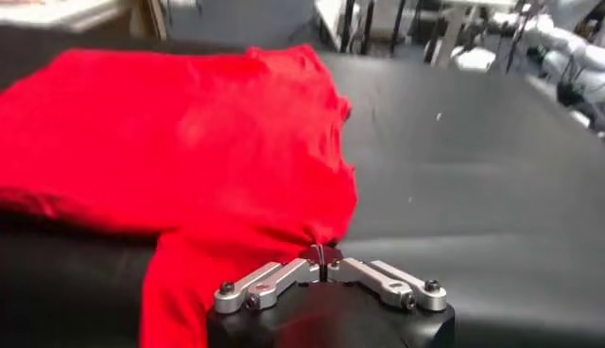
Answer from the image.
[request] Tell me how far into the scene point <488, 335> sits, measured from the camera.
[reply] It's 22.0 cm away.
[request] How far back from the lens is point <506, 258>?
[reply] About 26.4 cm.
[request] Now find how far point <506, 258> is from point <488, 335>.
[reply] Roughly 7.4 cm.
